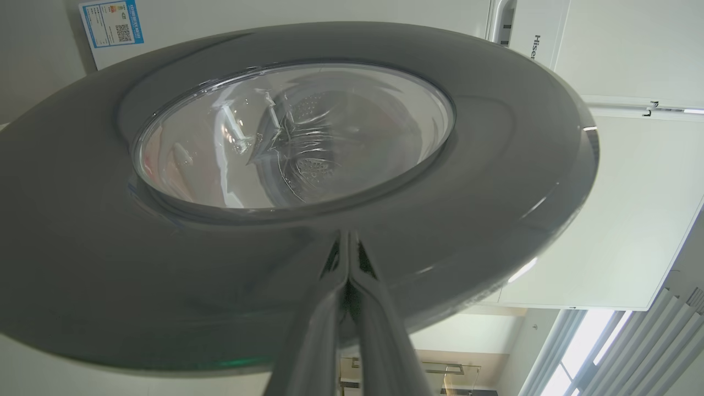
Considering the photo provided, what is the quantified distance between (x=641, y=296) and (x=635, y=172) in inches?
24.19

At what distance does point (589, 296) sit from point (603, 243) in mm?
282

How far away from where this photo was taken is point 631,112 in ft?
2.741

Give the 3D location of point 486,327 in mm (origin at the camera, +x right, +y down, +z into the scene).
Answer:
(1372, 1222, 2747)

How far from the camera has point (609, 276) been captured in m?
1.096

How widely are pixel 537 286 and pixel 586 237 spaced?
0.938ft

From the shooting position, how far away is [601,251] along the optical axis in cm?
105.1

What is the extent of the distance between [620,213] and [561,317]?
5.323ft

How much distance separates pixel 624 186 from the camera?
0.933 meters

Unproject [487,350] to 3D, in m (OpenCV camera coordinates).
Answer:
(1.447, 1.531, 2.862)

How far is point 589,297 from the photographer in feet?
3.784

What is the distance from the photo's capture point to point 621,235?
101.2 cm

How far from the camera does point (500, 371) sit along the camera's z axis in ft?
9.665

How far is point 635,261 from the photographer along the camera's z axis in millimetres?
1048

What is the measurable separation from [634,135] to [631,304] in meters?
0.784

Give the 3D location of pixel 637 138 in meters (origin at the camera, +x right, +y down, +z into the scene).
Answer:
(0.966, -0.244, 0.864)

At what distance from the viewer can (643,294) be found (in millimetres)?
1107

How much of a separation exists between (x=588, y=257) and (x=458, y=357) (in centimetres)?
239.7
